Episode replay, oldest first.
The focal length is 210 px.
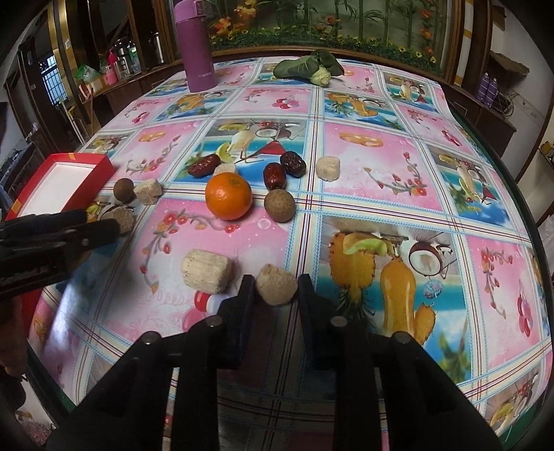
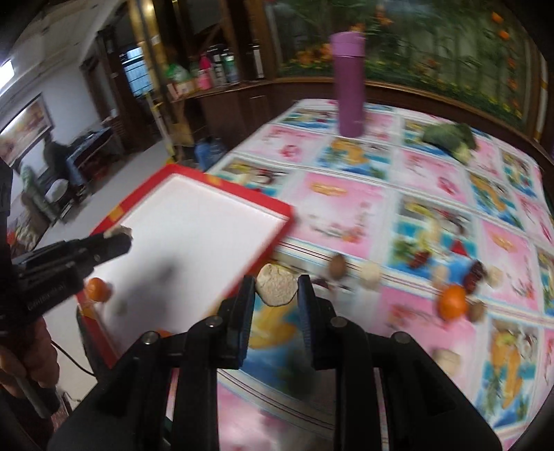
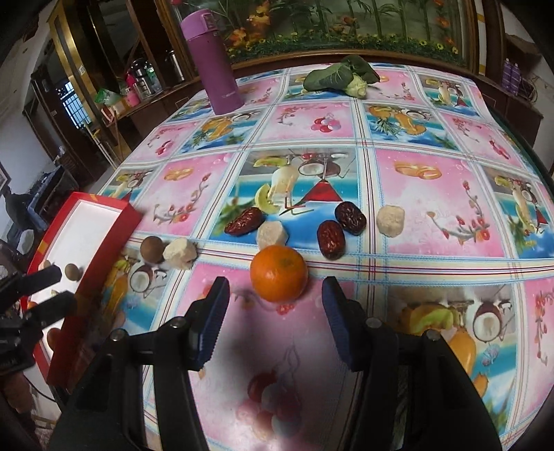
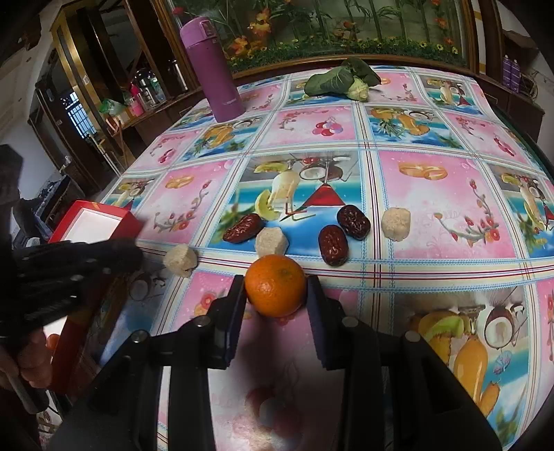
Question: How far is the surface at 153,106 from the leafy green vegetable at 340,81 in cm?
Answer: 162.9

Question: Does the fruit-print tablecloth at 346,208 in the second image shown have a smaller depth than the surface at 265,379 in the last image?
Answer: Nope

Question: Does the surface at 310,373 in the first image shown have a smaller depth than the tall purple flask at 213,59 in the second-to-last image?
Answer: Yep

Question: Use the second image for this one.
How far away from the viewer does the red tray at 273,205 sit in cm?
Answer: 24.9

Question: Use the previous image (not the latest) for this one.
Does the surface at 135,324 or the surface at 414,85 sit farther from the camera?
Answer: surface at 414,85

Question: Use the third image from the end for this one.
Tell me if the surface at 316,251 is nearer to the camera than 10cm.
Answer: Nope

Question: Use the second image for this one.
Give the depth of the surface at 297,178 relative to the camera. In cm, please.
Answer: 31.4

